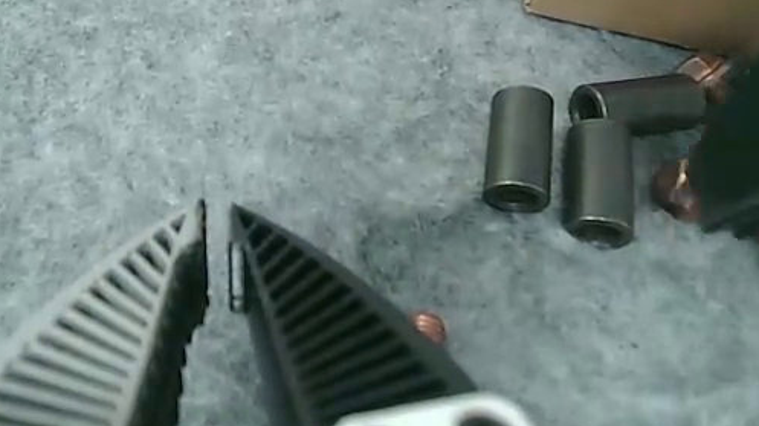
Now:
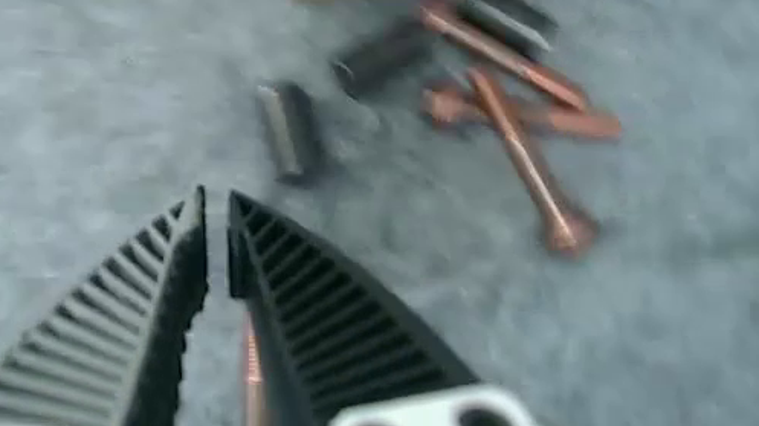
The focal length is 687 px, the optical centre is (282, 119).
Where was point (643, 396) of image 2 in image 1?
out of view
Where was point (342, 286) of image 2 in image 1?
on the gripper
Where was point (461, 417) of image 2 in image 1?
on the gripper
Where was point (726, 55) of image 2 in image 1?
out of view
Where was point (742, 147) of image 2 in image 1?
out of view
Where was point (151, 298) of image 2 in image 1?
on the gripper
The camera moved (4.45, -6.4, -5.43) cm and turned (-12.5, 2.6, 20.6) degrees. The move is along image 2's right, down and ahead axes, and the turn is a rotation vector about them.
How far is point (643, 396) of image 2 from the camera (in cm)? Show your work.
Match in image 1: out of view, so can't triangulate
Depth ≈ 22.9 cm
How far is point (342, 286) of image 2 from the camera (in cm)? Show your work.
Match in image 1: it moves with the camera, so can't triangulate
Depth ≈ 10.3 cm
